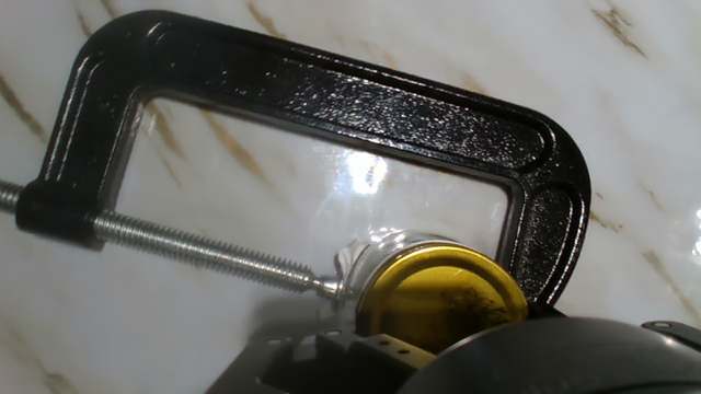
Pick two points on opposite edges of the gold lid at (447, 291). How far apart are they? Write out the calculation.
True size ≈ 6.5 cm
Opposite edges: (356, 327), (503, 270)
Apparent size = √((503 − 356)² + (327 − 270)²) = 158 px
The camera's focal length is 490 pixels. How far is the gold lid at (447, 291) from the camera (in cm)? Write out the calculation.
Depth = focal length × true size / apparent size = 490 × 6.5 / 158 = 20.2 cm
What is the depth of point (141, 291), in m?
0.277
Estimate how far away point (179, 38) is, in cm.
27.5
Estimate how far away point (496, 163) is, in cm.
28.3
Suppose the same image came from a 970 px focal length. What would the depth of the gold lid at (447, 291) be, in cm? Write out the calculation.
Depth = focal length × true size / apparent size = 970 × 6.5 / 158 = 39.9 cm
